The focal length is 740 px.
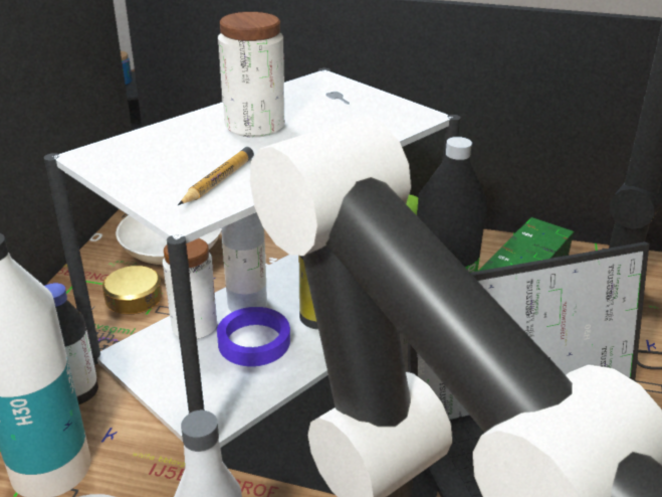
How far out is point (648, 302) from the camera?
1.143 meters

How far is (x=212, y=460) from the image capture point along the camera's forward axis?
621 millimetres

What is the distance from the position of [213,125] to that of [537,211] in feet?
2.192

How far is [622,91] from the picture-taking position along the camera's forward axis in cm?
118.6

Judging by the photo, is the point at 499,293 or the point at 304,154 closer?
the point at 304,154

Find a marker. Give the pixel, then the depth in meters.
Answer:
[217,175], 0.791 meters

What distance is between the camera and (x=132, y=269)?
3.746 feet

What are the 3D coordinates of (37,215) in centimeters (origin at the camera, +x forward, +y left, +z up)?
(113.7, 44.9, 5.0)

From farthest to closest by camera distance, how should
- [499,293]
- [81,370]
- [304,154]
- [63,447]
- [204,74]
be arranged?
[204,74], [81,370], [499,293], [63,447], [304,154]

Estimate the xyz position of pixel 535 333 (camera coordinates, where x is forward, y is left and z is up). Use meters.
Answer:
(0.899, -0.251, -0.104)

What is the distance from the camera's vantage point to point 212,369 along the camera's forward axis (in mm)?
991

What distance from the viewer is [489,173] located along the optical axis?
4.321 feet

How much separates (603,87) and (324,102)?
0.493m

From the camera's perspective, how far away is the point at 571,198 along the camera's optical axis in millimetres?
1306

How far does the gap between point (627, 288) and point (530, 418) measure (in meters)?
0.532

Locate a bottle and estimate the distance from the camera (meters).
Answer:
[23,372], 0.732 meters

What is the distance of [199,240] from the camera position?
3.293ft

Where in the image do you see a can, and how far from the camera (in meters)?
(132, 290), 1.096 meters

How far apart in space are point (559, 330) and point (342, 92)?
0.437 metres

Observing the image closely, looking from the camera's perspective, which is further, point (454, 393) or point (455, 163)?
point (455, 163)
